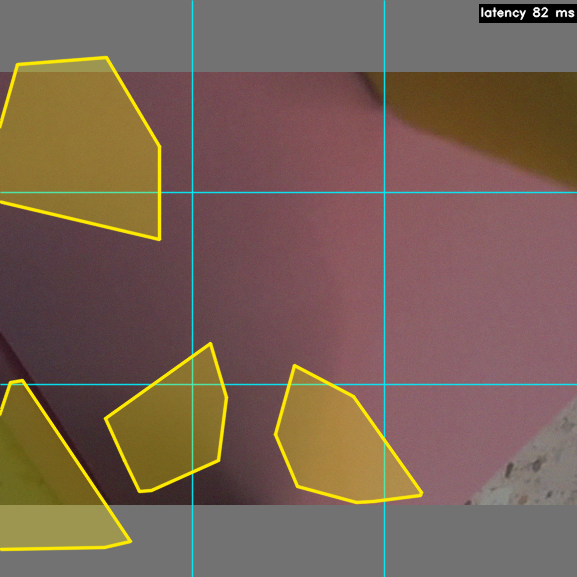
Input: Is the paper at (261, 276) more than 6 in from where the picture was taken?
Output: no
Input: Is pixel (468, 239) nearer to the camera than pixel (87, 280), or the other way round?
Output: pixel (87, 280)
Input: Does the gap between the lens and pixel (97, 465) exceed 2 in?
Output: yes
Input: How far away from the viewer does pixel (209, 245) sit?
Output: 3.3 in
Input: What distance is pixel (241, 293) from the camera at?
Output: 3.4 in
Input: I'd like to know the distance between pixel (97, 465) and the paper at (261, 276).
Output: 1.2 in
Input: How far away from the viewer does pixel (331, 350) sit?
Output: 3.7 in
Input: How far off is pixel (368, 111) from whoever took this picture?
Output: 3.6 in
